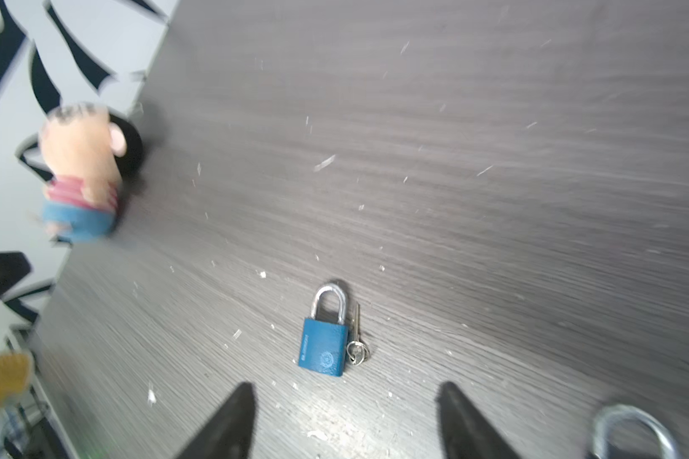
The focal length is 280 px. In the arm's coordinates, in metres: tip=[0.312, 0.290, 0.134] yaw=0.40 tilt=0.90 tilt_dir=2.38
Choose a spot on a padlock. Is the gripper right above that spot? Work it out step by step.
Padlock: pixel (322, 354)
Going straight down, the gripper lands at: (422, 366)
Offset right in the picture ≈ -0.071 m
Offset up in the picture ≈ 0.007 m
Picture right, in the arm's axes = (cos(yaw), sin(yaw)) = (cos(0.40), sin(0.40)) = (0.921, 0.389)
Picture up, in the arm's axes = (-sin(yaw), cos(yaw)) = (-0.389, 0.921)
Move = offset right × picture right + offset up × picture up = -0.071 × (0.921, 0.389) + 0.007 × (-0.389, 0.921) = (-0.068, -0.021) m
New position = tip + move = (0.312, 0.290) + (-0.068, -0.021) = (0.244, 0.269) m
Distance to move = √((-0.068)² + (-0.021)²) = 0.071 m
Lined up (within 0.02 m)? 0.071 ≥ 0.02, so no
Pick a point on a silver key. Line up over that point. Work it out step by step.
Silver key: pixel (356, 348)
Going straight down, the gripper lands at: (422, 366)
Offset right in the picture ≈ -0.050 m
Offset up in the picture ≈ 0.011 m
Picture right, in the arm's axes = (cos(yaw), sin(yaw)) = (cos(0.40), sin(0.40)) = (0.921, 0.389)
Picture up, in the arm's axes = (-sin(yaw), cos(yaw)) = (-0.389, 0.921)
Move = offset right × picture right + offset up × picture up = -0.050 × (0.921, 0.389) + 0.011 × (-0.389, 0.921) = (-0.050, -0.009) m
New position = tip + move = (0.312, 0.290) + (-0.050, -0.009) = (0.262, 0.281) m
Distance to move = √((-0.050)² + (-0.009)²) = 0.051 m
Lined up before moving (within 0.02 m)? 0.051 ≥ 0.02, so no
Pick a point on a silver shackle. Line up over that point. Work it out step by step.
Silver shackle: pixel (331, 286)
Going straight down, the gripper lands at: (422, 366)
Offset right in the picture ≈ -0.066 m
Offset up in the picture ≈ 0.055 m
Picture right, in the arm's axes = (cos(yaw), sin(yaw)) = (cos(0.40), sin(0.40)) = (0.921, 0.389)
Picture up, in the arm's axes = (-sin(yaw), cos(yaw)) = (-0.389, 0.921)
Move = offset right × picture right + offset up × picture up = -0.066 × (0.921, 0.389) + 0.055 × (-0.389, 0.921) = (-0.082, 0.025) m
New position = tip + move = (0.312, 0.290) + (-0.082, 0.025) = (0.230, 0.315) m
Distance to move = √((-0.082)² + 0.025²) = 0.086 m
Lined up before moving (within 0.02 m)? 0.086 ≥ 0.02, so no
